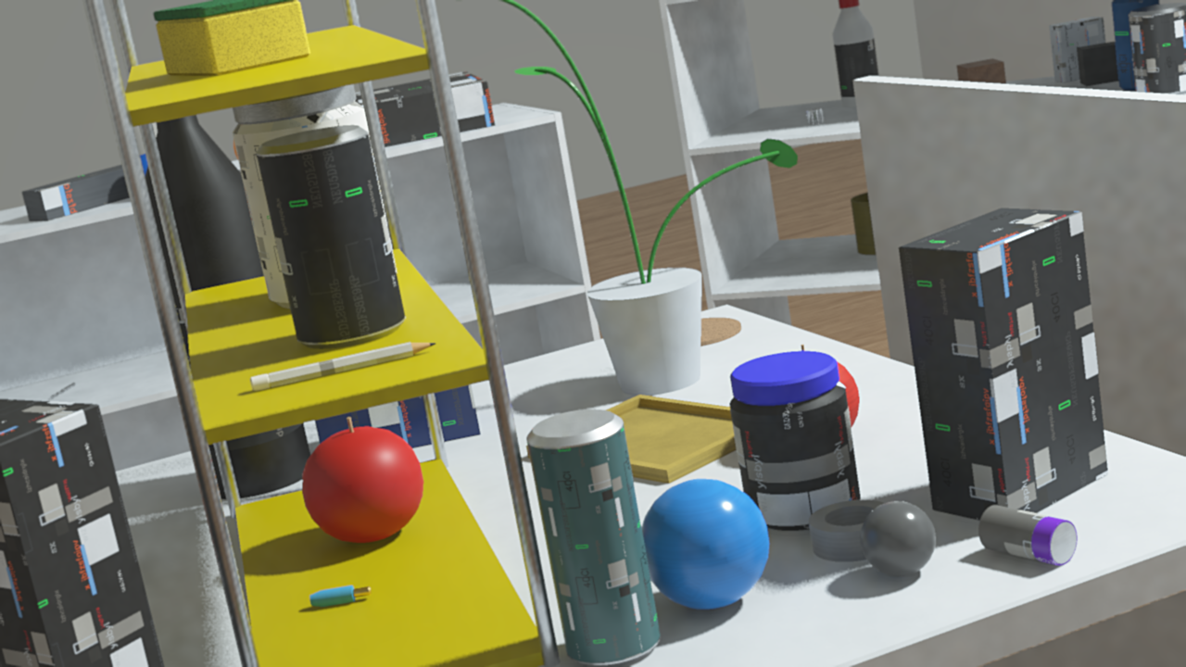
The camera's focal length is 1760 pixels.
Ranking the jar at (793, 436) and point (45, 609) by depth, the farther comes out as the jar at (793, 436).
Seen from the camera, point (405, 655) lies at a depth of 100.0 centimetres.
From where the picture was taken, the can at (594, 537) is about 93.4 centimetres away.
